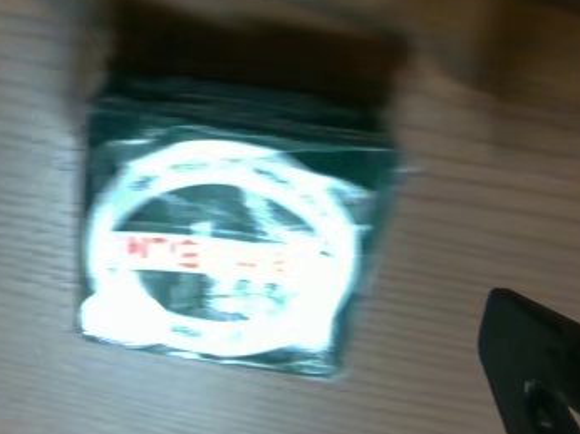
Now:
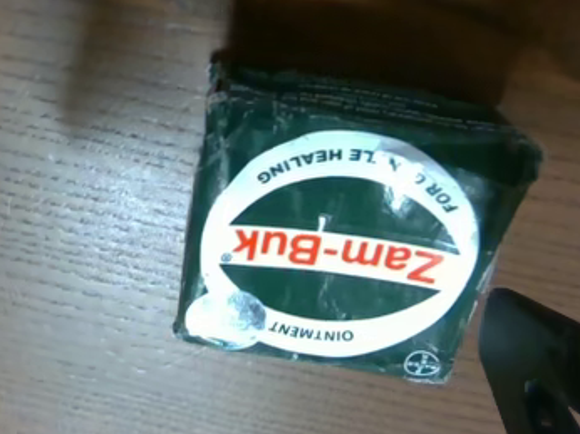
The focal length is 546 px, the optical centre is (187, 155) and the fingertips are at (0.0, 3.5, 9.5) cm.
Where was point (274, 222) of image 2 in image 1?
[155, 228]
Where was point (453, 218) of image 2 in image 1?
[326, 223]
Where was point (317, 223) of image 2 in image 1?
[197, 229]
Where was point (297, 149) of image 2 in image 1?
[169, 159]
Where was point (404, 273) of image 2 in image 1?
[286, 276]
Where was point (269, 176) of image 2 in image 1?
[144, 185]
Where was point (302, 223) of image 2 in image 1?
[183, 229]
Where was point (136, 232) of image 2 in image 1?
[52, 233]
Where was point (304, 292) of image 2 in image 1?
[191, 294]
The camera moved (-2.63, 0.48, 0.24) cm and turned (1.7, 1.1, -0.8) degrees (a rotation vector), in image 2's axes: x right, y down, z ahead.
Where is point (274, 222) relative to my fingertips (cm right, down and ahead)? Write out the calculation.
Match in image 1: (155, 228)
Lens distortion: small
With the camera's turn undone = (155, 228) rotated by (-1.7, -1.1, 0.8) degrees = (143, 244)
Disparity in x = 143 - 274 = -131 px
Pixels from centre = 143 - 187 = -44 px
Depth = (focal length × move right - pixels from centre × move ahead) / disparity = (546 × (-2.63) - (-44) × 0.24) / (-131) = (-1435.98 - (-10.56)) / (-131) = -1425.42 / (-131) = 10.9 cm
Right of the camera = (x - centre x) × depth / focal length = (274 - 187) × 10.9 / 546 = 1.7 cm
Down from the camera = (y - centre y) × depth / focal length = (222 - 155) × 10.9 / 546 = 1.3 cm
From the fingertips = (right, down, depth) - fingertips = (1.7, 1.3, 10.9) - (0.0, 3.5, 9.5) = (1.7, -2.2, 1.4) cm
Would the fingertips close on that exact spot? no
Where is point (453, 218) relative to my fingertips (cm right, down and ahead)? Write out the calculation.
Match in image 1: (326, 223)
Lens distortion: small
With the camera's turn undone = (326, 223) rotated by (-1.7, -1.1, 0.8) degrees = (314, 241)
Disparity in x = 314 - 453 = -139 px
Pixels from centre = 314 - 187 = 127 px
Depth = (focal length × move right - pixels from centre × move ahead) / disparity = (546 × (-2.63) - 127 × 0.24) / (-139) = (-1435.98 - 30.48) / (-139) = -1466.46 / (-139) = 10.6 cm
Right of the camera = (x - centre x) × depth / focal length = (453 - 187) × 10.6 / 546 = 5.2 cm
Down from the camera = (y - centre y) × depth / focal length = (218 - 155) × 10.6 / 546 = 1.2 cm
From the fingertips = (right, down, depth) - fingertips = (5.2, 1.2, 10.6) - (0.0, 3.5, 9.5) = (5.2, -2.3, 1.1) cm
Would the fingertips close on that exact spot? no
